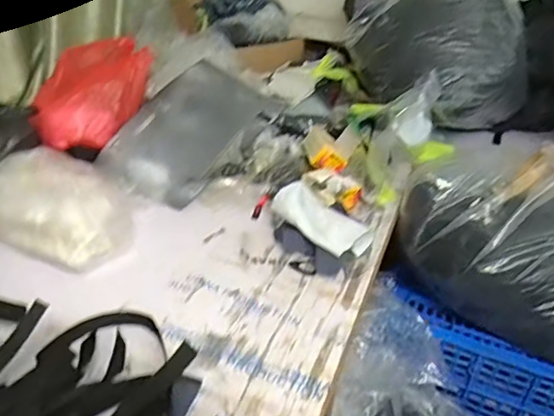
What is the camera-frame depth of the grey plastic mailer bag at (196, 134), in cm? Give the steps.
Edge pixels: (238, 78), (132, 191)
True size across the view ≈ 30.5 cm
Size in pixels = √((238 − 132)² + (191 − 78)²) = 155 px
Focal length ≈ 500 px
Depth = focal length × true size ÷ size in pixels = 500 × 30.5 ÷ 155 = 98.4 cm
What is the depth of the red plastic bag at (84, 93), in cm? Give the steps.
Edge pixels: (35, 96), (144, 96)
True size across the view ≈ 21.1 cm
Size in pixels = 144 − 35 = 109 px
Depth = focal length × true size ÷ size in pixels = 500 × 21.1 ÷ 109 = 96.8 cm
